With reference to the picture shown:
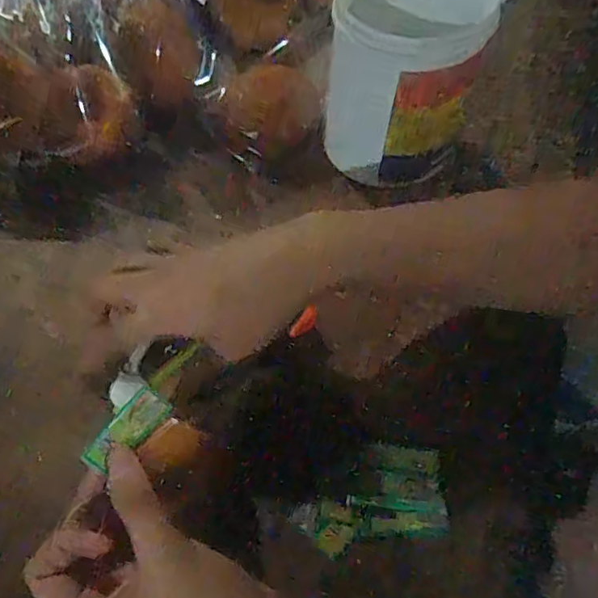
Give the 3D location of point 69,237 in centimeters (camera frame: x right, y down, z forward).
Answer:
(-18.0, -4.8, 44.1)

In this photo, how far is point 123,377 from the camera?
1.170 feet

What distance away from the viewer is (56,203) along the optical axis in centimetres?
44.5

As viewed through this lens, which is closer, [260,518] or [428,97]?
[260,518]

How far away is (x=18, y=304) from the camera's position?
1.337 feet

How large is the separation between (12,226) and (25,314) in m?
0.075

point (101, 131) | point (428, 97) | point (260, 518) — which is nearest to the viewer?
point (260, 518)

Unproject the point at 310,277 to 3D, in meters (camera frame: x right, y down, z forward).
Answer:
(0.008, -0.014, 0.420)

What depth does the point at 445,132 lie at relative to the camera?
0.431m

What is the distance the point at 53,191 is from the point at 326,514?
32.1 centimetres

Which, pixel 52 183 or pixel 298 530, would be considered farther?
pixel 52 183

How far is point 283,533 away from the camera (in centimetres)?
33.2

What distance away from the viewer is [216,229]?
459 millimetres

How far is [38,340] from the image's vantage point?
39.7 cm

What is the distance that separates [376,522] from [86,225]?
311 mm

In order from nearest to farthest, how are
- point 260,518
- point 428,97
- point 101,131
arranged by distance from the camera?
point 260,518
point 428,97
point 101,131

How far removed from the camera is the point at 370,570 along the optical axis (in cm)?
32.8

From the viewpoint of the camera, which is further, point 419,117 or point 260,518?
point 419,117

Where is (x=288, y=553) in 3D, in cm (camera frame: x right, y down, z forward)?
(-0.6, 15.4, 32.7)

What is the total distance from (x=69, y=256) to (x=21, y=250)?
3.6 centimetres

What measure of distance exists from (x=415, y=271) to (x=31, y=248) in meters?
0.286

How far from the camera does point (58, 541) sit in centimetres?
25.3

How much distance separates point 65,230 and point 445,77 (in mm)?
293
